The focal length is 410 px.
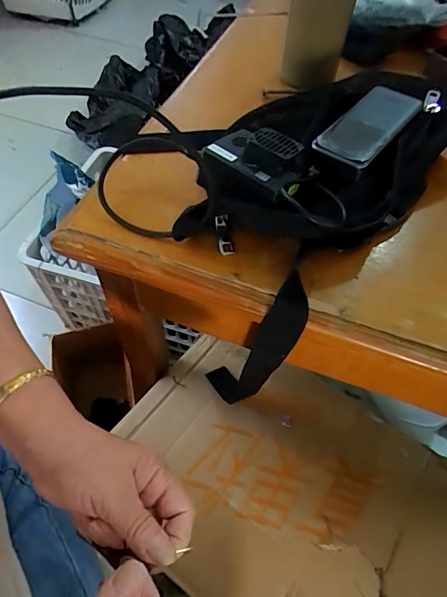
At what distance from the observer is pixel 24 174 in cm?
128.9

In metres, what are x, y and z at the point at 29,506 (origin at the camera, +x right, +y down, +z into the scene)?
(-0.181, 0.194, 0.384)

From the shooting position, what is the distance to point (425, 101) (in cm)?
39.5

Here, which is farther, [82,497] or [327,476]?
[327,476]

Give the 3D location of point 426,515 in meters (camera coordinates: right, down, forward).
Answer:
(0.240, 0.256, 0.485)

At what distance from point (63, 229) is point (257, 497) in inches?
14.57

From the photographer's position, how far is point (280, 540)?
1.534 ft

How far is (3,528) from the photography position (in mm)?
344

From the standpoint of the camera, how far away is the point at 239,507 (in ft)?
1.585

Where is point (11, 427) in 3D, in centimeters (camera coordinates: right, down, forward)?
(-14.8, 9.0, 28.7)

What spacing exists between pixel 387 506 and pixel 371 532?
3.8 cm

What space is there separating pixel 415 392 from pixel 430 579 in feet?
0.765

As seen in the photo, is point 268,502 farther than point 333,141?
Yes

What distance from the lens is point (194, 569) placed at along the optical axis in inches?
18.35

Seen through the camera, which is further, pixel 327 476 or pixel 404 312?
pixel 327 476

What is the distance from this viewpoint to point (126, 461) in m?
0.286

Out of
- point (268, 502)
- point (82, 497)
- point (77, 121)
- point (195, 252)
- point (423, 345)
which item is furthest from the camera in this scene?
point (77, 121)

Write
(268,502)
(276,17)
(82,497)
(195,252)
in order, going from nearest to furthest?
(82,497), (195,252), (268,502), (276,17)

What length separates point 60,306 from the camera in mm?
846

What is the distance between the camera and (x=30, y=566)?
343mm

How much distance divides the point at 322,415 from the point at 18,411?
1.306 ft

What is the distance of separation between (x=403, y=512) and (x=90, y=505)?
38.7 centimetres

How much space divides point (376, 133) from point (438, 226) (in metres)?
0.101
